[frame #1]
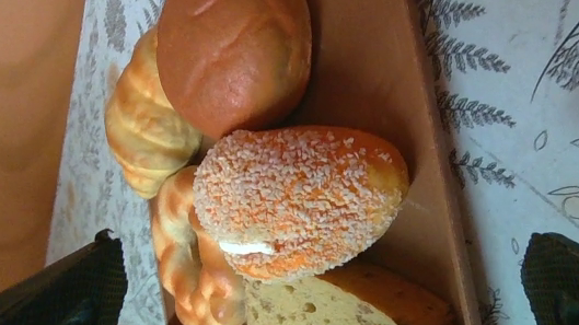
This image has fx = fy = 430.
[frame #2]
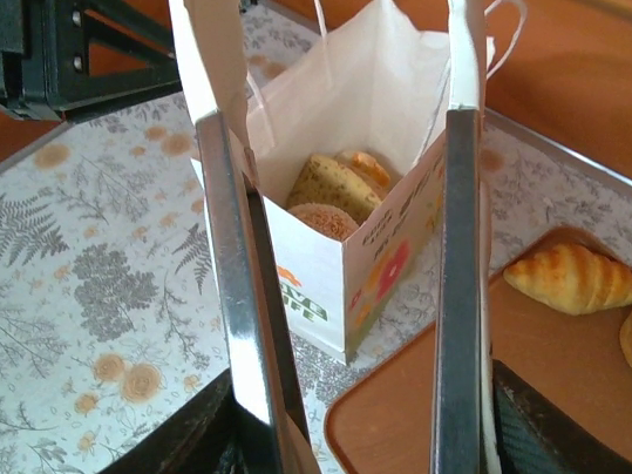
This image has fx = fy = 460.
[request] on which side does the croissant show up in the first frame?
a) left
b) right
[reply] a
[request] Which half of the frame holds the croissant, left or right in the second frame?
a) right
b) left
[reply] a
